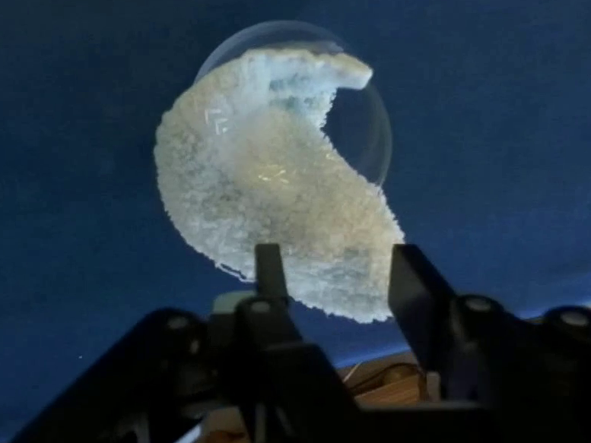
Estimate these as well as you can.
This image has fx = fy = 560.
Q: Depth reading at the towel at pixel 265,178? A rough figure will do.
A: 189 millimetres
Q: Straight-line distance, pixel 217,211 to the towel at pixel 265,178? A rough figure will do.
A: 20 millimetres
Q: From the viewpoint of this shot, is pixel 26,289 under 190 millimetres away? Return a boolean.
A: False
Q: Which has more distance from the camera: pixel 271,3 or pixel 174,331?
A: Pixel 271,3
